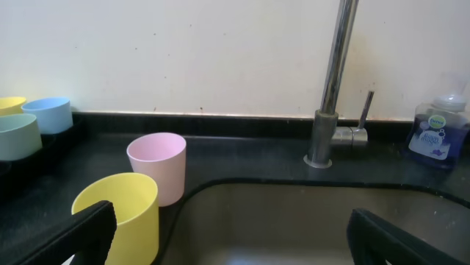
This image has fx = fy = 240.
1. The yellow cup @ (128,188) — left of the gripper or not? True or false?
True
2. How far in the gripper's pointing direction does the faucet @ (328,135) lie beyond the fingertips? Give it in cm. Reply in plain English.
The gripper's remaining advance to be level with the faucet @ (328,135) is 27.1 centimeters.
3. Forward gap along the tool axis between gripper tips and the yellow cup @ (128,188)? Give it in cm. Reply in plain English.
Depth-wise, along the approach, the yellow cup @ (128,188) lies in front of the fingers by 12.4 centimeters.
